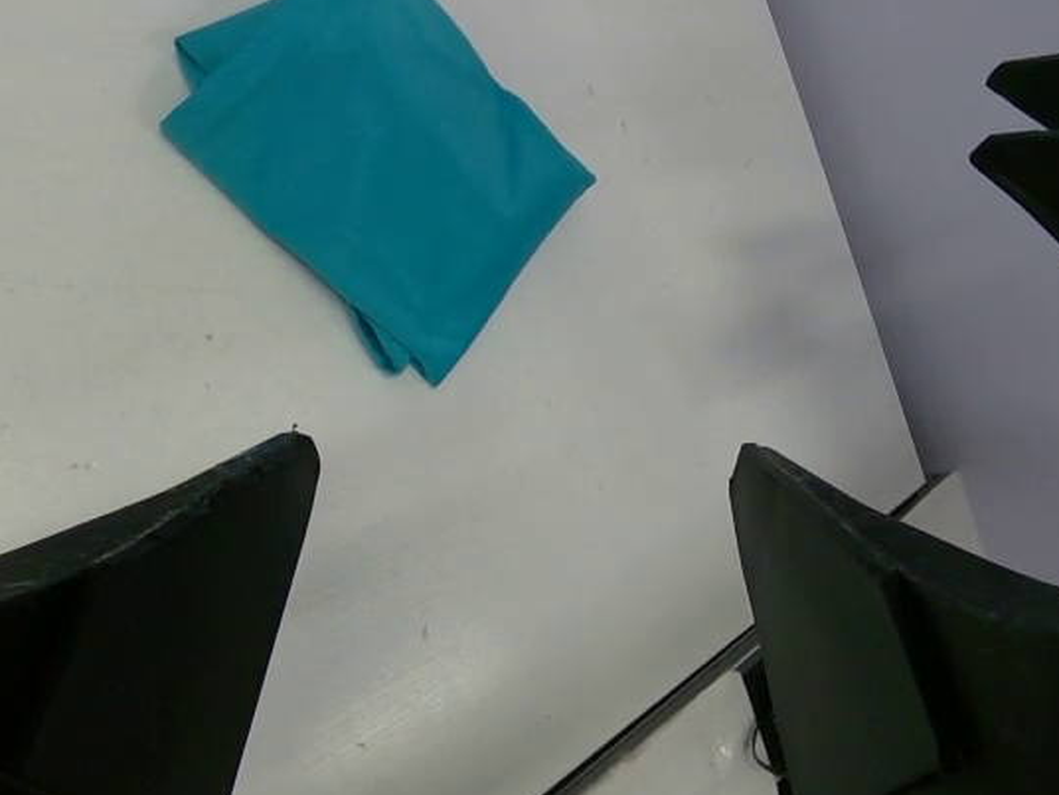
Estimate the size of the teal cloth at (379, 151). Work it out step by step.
Real span ~ 18.9 cm
Opposite edges: (248, 10), (507, 288)
Span in the image = sqrt((507 - 248)**2 + (288 - 10)**2) = 380 px
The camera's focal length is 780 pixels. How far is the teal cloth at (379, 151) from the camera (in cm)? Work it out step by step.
Distance from the camera = focal length * real span / span in the image = 780 * 18.9 / 380 = 38.8 cm
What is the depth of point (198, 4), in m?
0.386
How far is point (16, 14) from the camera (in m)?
0.333
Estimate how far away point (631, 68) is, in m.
0.594
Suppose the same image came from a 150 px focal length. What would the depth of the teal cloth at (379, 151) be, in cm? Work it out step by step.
Distance from the camera = focal length * real span / span in the image = 150 * 18.9 / 380 = 7.5 cm
